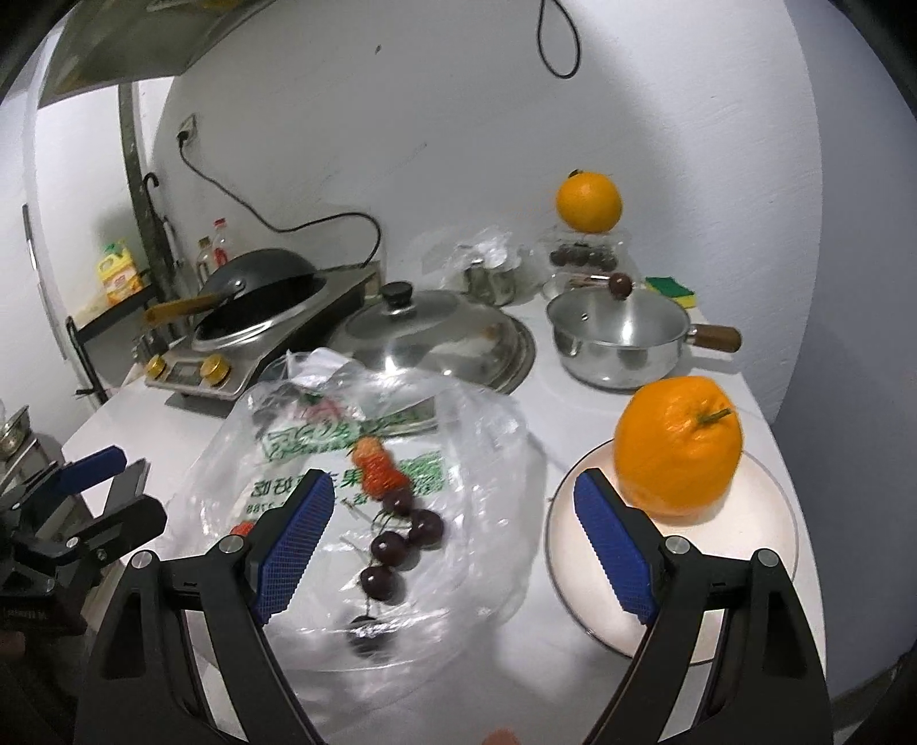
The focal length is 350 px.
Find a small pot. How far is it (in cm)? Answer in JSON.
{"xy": [631, 321], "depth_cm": 37.2}
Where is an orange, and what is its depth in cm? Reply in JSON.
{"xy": [680, 430], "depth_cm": 16.5}
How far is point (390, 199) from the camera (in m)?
0.635
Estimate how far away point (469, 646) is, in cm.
16.8
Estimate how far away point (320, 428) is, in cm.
34.7
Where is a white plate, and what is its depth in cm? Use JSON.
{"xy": [571, 557], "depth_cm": 19.6}
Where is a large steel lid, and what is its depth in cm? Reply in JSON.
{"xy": [444, 332], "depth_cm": 39.8}
